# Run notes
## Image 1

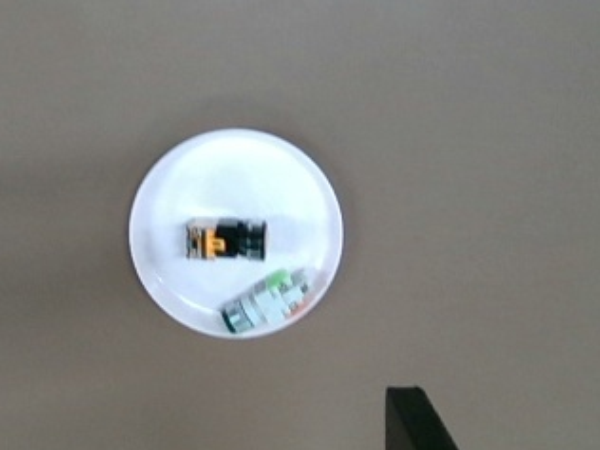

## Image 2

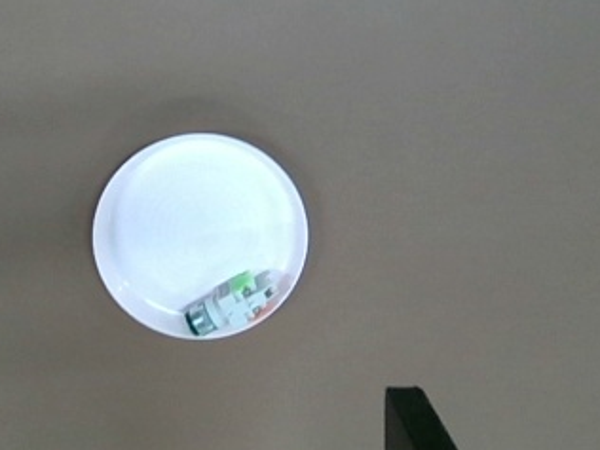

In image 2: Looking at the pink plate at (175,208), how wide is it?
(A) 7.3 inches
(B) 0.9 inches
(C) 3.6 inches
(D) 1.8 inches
(A) 7.3 inches
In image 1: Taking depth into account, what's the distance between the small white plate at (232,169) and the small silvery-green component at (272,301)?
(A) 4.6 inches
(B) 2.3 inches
(A) 4.6 inches
